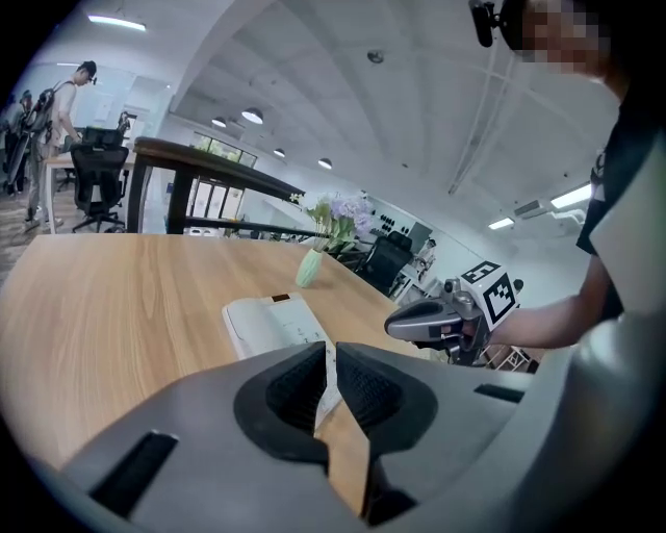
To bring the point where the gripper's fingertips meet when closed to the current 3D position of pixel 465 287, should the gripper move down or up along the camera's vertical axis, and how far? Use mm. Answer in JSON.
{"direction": "up", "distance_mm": 22}

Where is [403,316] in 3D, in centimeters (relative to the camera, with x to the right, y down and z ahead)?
(11.6, 8.1, 23.5)

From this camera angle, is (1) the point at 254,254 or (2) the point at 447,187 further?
(2) the point at 447,187

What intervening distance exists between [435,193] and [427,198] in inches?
13.29

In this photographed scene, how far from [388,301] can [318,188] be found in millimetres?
6504

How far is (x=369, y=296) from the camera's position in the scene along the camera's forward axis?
0.697 m

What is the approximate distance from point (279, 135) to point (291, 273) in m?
7.072

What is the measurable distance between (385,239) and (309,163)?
18.613 ft

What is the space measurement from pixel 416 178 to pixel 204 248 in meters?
6.135

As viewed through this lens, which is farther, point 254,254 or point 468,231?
point 468,231

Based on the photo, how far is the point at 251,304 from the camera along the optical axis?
0.704 feet

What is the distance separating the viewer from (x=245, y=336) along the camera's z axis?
0.178m

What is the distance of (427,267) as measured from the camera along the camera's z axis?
15.473ft

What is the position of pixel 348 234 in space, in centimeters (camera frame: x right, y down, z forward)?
(4.2, -8.1, 38.7)

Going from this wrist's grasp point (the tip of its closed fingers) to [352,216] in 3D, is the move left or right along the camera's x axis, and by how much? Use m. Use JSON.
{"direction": "right", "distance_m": 0.037}

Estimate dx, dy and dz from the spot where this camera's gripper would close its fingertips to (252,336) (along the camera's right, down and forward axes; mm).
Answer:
(-108, 35, 68)

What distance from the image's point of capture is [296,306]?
29.8 centimetres

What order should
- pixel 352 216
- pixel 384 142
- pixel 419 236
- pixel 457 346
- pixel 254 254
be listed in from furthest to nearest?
pixel 419 236
pixel 384 142
pixel 254 254
pixel 352 216
pixel 457 346

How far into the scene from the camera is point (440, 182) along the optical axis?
3.986 meters

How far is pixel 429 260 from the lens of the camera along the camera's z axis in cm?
470.7

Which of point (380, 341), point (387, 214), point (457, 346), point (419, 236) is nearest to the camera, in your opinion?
point (457, 346)

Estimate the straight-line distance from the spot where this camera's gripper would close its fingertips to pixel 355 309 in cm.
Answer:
43.8

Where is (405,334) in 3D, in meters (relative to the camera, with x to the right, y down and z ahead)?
(0.104, 0.095, 0.200)

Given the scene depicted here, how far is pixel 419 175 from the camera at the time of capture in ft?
14.349

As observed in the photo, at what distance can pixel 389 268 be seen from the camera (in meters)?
2.069

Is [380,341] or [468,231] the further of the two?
[468,231]

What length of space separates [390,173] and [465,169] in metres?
2.796
